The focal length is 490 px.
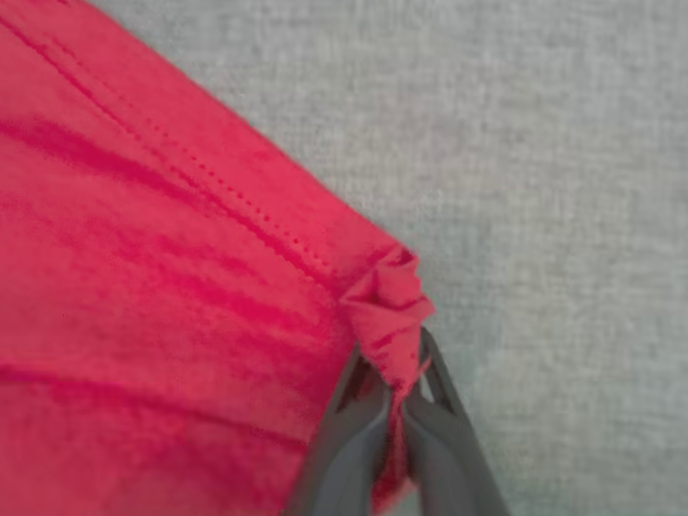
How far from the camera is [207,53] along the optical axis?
0.109 meters

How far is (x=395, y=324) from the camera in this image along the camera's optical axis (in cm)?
8.9

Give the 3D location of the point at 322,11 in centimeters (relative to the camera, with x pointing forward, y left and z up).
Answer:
(10.6, 0.4, 5.2)

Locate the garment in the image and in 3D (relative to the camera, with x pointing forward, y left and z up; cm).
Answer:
(39,283), at (11.1, 6.7, -0.6)

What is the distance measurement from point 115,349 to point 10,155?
4.8cm

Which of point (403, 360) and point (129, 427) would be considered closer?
point (403, 360)

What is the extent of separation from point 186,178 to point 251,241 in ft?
0.062

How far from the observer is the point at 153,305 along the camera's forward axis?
108mm

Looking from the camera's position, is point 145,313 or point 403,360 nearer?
point 403,360

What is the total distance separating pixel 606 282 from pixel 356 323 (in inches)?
2.09

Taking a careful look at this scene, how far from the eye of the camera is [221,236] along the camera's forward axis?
10.5 centimetres

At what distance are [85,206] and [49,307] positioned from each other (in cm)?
2.4

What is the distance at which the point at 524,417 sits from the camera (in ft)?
0.330

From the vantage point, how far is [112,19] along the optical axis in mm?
110

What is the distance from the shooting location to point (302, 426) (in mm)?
104

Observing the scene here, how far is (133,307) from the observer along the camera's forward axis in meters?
0.109

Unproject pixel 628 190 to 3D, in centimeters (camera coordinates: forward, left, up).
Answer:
(9.8, -5.9, 1.4)
